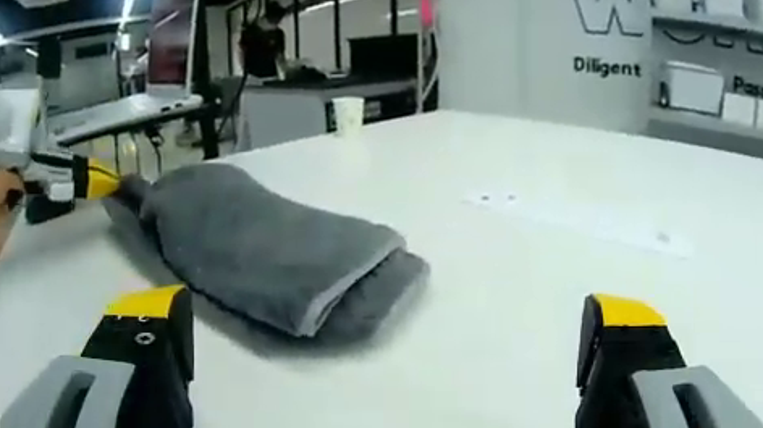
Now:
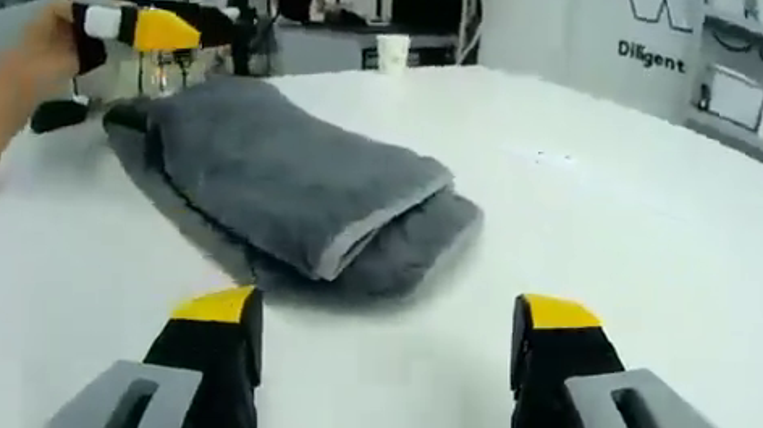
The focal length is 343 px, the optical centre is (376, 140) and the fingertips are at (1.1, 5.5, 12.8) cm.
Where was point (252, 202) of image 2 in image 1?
[244, 282]
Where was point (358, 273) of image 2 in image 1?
[330, 328]
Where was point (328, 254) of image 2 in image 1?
[307, 316]
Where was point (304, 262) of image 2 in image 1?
[290, 325]
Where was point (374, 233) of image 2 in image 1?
[341, 296]
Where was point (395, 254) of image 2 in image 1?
[355, 310]
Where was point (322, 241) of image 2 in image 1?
[301, 307]
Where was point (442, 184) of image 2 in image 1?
[392, 248]
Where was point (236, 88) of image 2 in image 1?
[213, 174]
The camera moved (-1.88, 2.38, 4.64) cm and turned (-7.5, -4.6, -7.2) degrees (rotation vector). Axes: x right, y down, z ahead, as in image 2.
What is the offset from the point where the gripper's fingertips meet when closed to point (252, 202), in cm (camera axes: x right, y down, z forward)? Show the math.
Same point in image 1: (244, 282)
Lens distortion: too large to triangulate
Depth by eye ≈ 17.1 cm
Right of the camera ≈ -6.5 cm
Down from the camera ≈ 3.3 cm
Offset = (right, down, depth) - fingertips = (-6.5, 3.3, 17.1) - (1.1, 5.5, 12.8) = (-7.6, -2.2, 4.3) cm
If I closed now, would that point be between the fingertips? no
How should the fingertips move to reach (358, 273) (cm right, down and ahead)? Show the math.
Same point in image 1: (330, 328)
Lens distortion: too large to triangulate
Depth by eye ≈ 16.3 cm
Right of the camera ≈ -0.9 cm
Down from the camera ≈ 6.7 cm
Offset = (right, down, depth) - fingertips = (-0.9, 6.7, 16.3) - (1.1, 5.5, 12.8) = (-2.0, 1.2, 3.5) cm
If I closed now, would that point be between the fingertips? no
